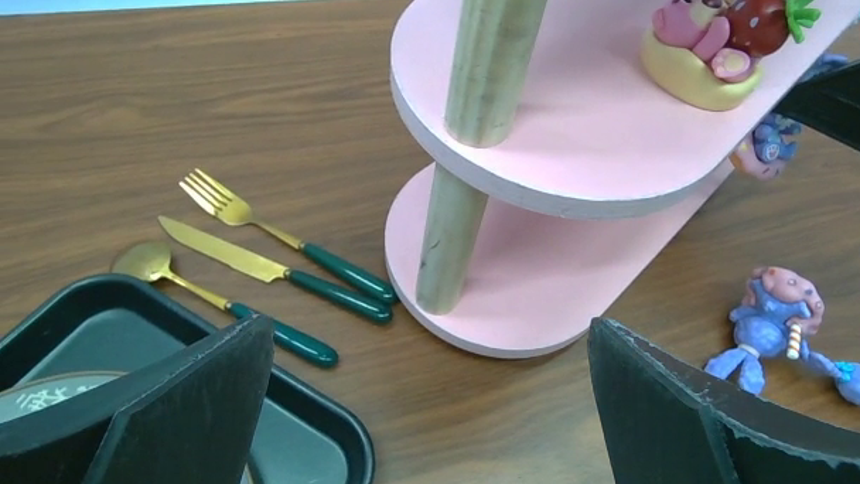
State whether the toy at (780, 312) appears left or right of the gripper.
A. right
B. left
A
